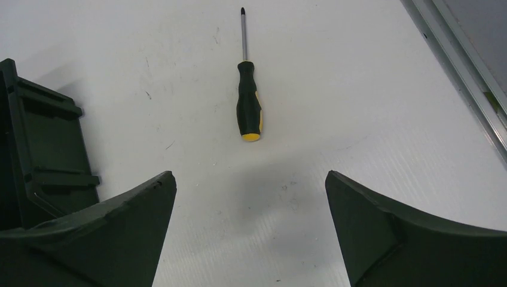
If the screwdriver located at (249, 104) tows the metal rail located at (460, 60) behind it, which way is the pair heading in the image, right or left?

left

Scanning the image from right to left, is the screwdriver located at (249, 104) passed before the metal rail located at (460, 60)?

no

